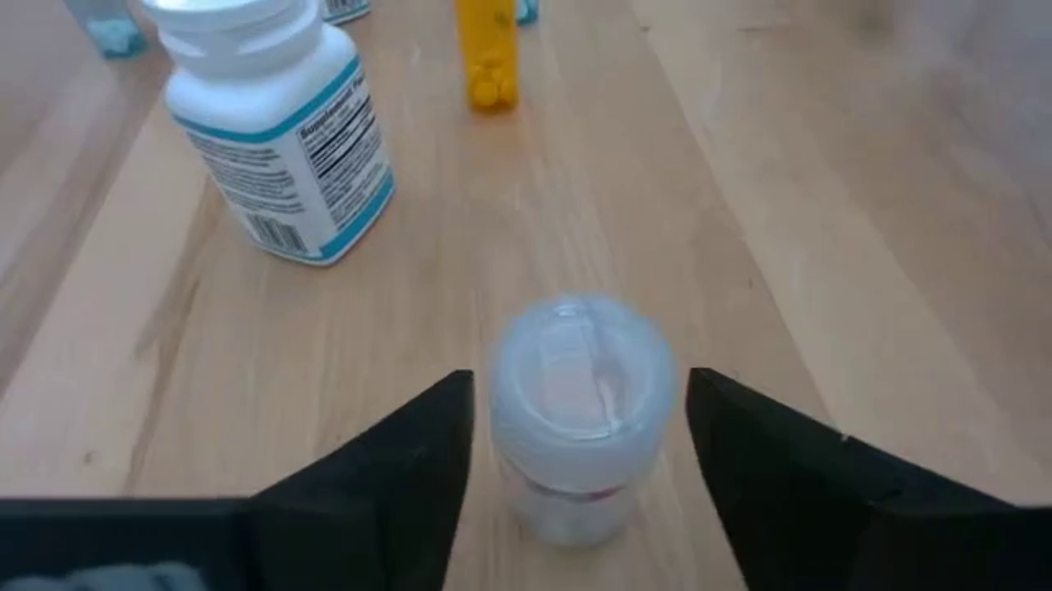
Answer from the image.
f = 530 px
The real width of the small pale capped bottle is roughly 3.1cm.
